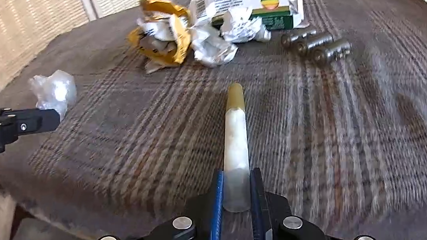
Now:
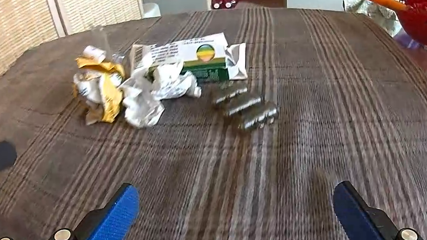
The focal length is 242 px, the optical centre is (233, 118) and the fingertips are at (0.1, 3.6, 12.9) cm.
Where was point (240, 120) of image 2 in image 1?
[321, 51]
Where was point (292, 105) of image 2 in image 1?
[358, 45]
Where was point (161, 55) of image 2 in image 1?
[225, 5]
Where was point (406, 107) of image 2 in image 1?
out of view
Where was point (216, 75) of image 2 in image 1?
[281, 22]
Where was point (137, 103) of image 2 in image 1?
[207, 45]
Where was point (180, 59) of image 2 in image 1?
[246, 6]
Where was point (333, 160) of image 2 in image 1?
[408, 84]
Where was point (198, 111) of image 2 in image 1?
[270, 52]
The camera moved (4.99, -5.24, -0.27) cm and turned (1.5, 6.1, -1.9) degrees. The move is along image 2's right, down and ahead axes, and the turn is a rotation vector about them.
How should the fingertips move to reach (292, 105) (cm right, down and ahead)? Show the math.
In image 1: (358, 45)
Lens distortion: too large to triangulate
Depth by eye: about 23.6 cm
Right of the camera = (x - centre x) * depth / focal length = (292 - 233) * 23.6 / 242 = 5.8 cm
Down from the camera = (y - centre y) * depth / focal length = (105 - 118) * 23.6 / 242 = -1.3 cm
Offset = (right, down, depth) - fingertips = (5.8, -1.3, 23.6) - (0.1, 3.6, 12.9) = (5.7, -4.9, 10.7) cm
If I closed now, would that point be between the fingertips? no
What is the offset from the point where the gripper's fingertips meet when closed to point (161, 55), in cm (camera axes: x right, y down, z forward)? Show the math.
In image 1: (225, 5)
Lens distortion: too large to triangulate
Depth by eye: about 26.5 cm
Right of the camera: about -8.3 cm
Down from the camera: about -7.3 cm
Offset = (right, down, depth) - fingertips = (-8.3, -7.3, 26.5) - (0.1, 3.6, 12.9) = (-8.4, -10.9, 13.6) cm
If I closed now, would that point be between the fingertips? no
